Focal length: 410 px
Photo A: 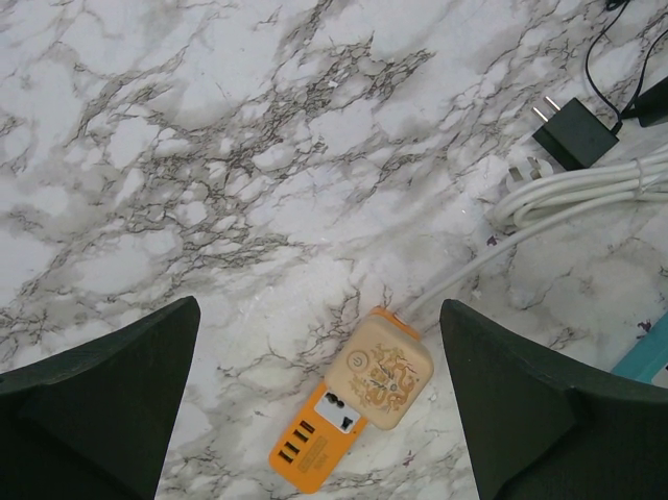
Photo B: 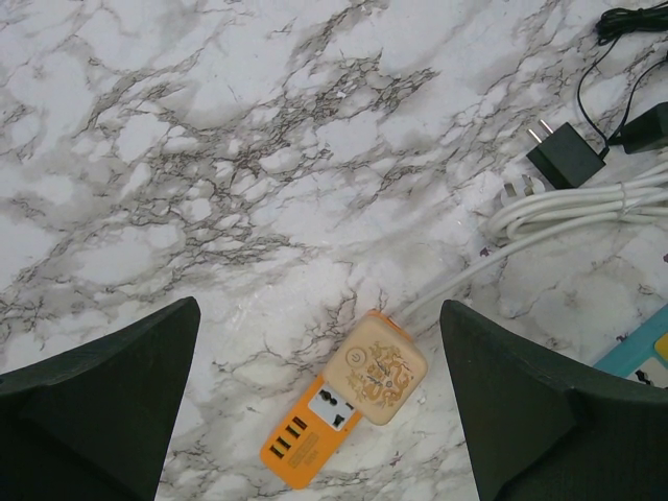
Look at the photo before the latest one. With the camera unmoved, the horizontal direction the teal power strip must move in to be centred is left.
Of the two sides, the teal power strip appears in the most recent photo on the right.
